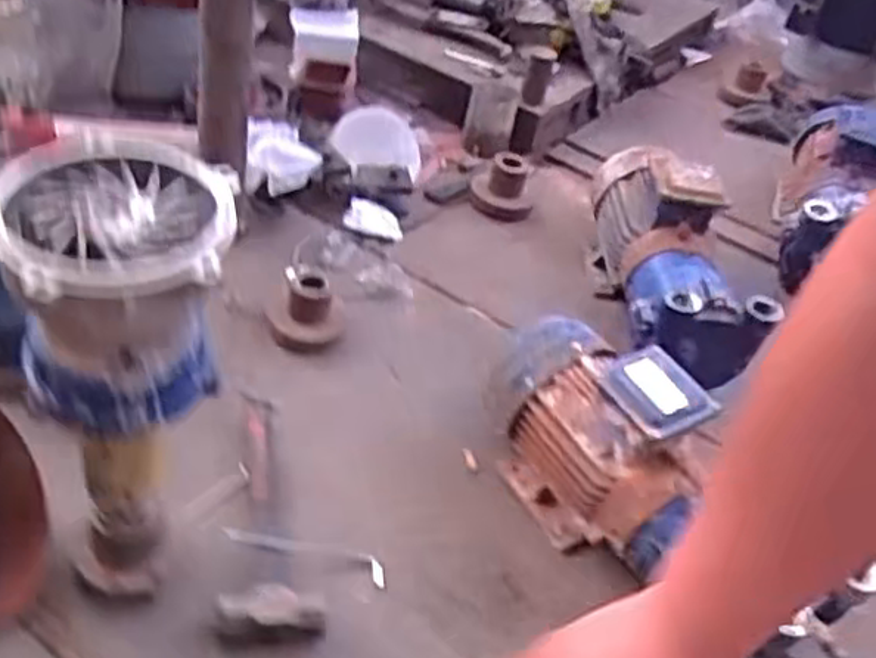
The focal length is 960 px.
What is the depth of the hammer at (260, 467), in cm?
114.8
